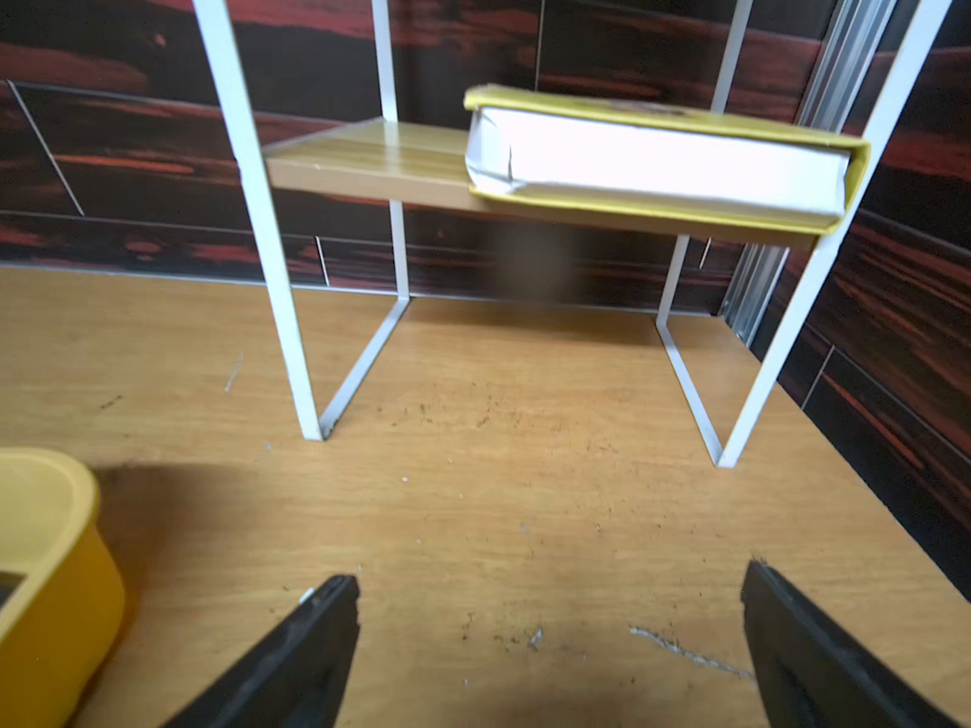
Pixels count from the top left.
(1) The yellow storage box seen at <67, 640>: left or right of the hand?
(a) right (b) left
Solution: (b) left
